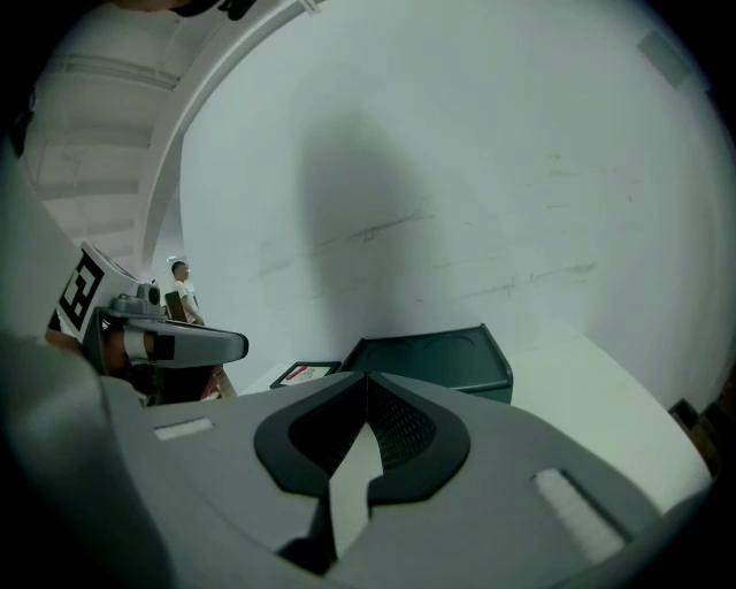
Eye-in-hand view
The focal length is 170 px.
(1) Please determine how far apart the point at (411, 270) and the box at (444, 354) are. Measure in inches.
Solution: 6.0
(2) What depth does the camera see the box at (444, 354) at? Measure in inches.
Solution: 9.9
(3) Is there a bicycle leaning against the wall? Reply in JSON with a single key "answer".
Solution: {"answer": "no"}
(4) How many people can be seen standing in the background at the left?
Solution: One person can be seen standing there.
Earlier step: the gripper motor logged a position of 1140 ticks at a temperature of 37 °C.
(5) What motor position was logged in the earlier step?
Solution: 1140 ticks
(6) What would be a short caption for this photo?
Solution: Gripper facing a scuffed white wall
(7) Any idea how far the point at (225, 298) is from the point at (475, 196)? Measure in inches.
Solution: 31.5
